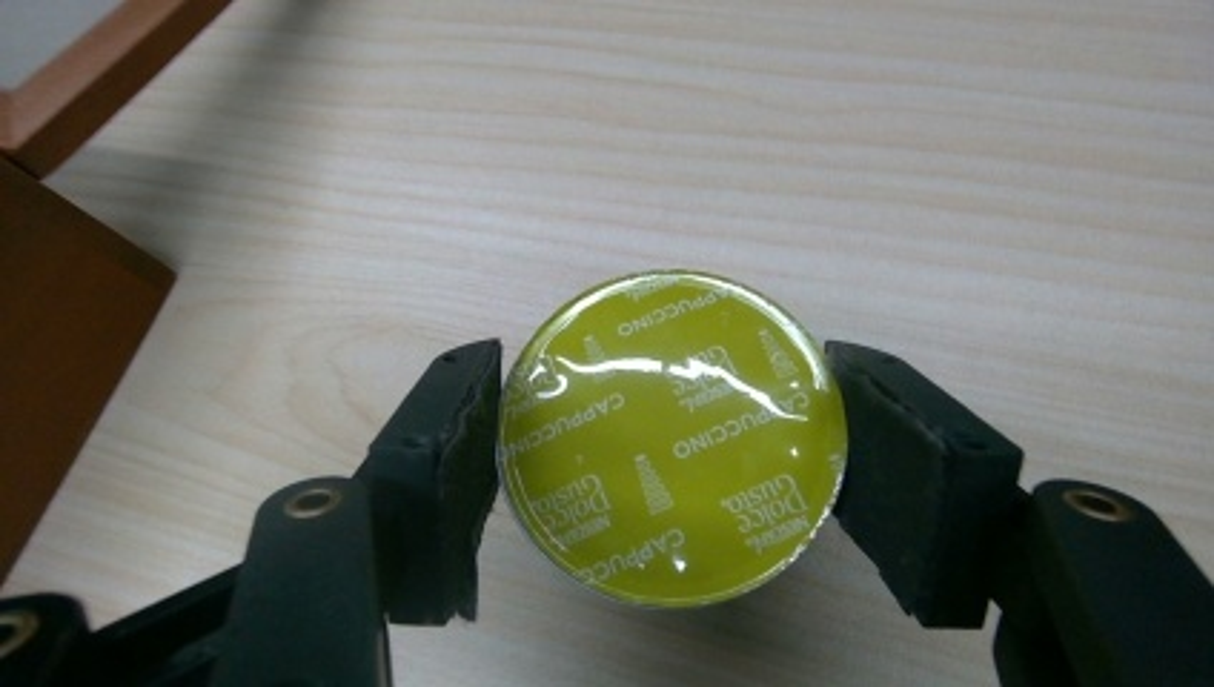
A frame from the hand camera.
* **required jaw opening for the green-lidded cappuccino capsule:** 49mm
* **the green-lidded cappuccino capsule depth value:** 86mm
